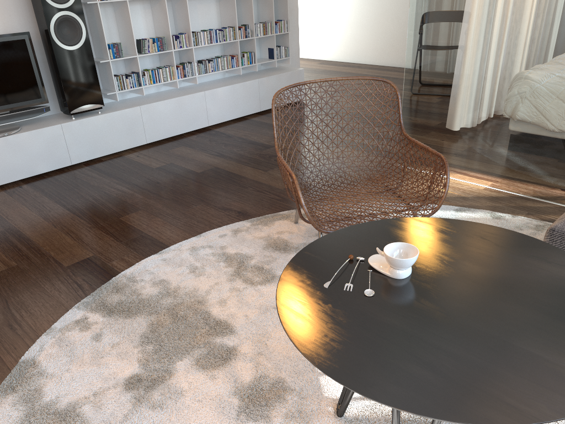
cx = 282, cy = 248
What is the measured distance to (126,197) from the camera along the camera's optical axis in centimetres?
310

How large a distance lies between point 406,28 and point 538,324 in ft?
20.4

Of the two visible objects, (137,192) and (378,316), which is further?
(137,192)

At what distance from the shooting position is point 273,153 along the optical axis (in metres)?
3.72

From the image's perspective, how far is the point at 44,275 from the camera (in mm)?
2306

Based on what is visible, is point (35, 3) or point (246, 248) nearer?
point (246, 248)

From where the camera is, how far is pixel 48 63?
3.44m

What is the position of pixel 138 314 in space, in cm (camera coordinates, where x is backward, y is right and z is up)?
(-199, -59, -27)

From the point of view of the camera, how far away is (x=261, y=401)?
5.09 ft

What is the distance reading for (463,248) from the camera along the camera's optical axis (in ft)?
4.62

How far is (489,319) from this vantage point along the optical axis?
44.2 inches

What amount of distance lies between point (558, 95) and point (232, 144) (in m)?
2.34

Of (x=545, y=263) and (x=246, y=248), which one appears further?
(x=246, y=248)

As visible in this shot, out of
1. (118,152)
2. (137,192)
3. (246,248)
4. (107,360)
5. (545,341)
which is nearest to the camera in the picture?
(545,341)

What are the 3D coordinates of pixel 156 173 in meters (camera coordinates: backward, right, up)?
(-3.45, -0.89, 0.53)

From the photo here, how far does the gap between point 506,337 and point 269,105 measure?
4163mm

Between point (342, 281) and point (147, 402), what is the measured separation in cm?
77

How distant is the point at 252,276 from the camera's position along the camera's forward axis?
220cm

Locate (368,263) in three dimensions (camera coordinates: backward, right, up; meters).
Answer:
(-1.36, 0.24, -0.04)

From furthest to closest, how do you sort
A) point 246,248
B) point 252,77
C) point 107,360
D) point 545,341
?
point 252,77, point 246,248, point 107,360, point 545,341

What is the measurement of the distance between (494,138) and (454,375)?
223 cm

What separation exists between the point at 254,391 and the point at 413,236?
2.32ft

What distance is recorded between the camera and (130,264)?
235 cm
